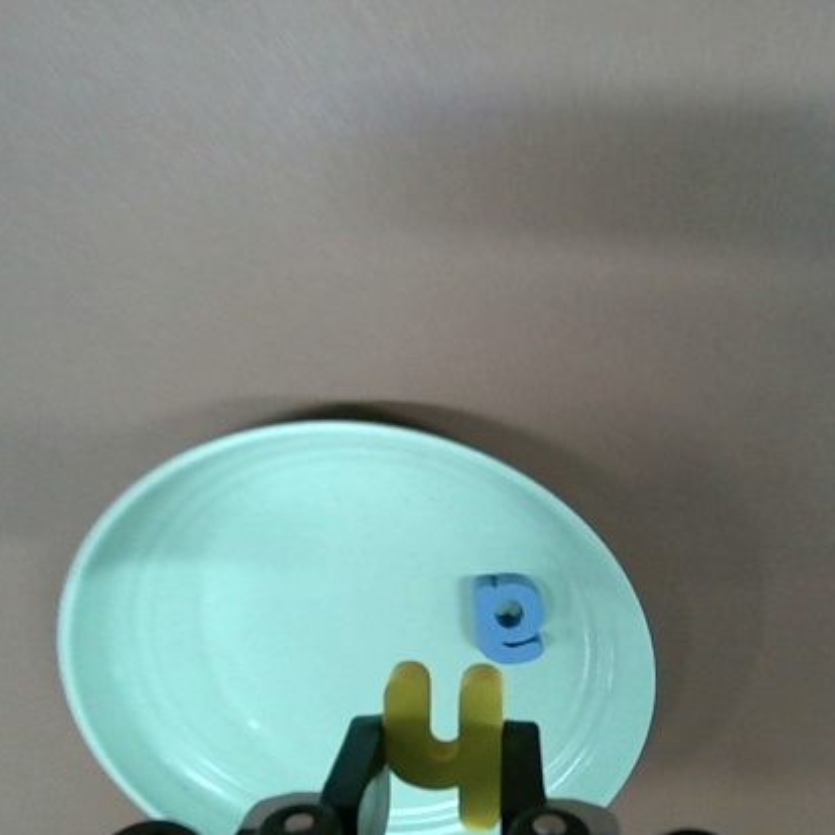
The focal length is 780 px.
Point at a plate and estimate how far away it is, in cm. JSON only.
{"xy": [247, 600], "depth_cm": 27.4}
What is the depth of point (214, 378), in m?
0.244
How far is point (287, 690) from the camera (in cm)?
29.2
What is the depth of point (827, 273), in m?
0.228
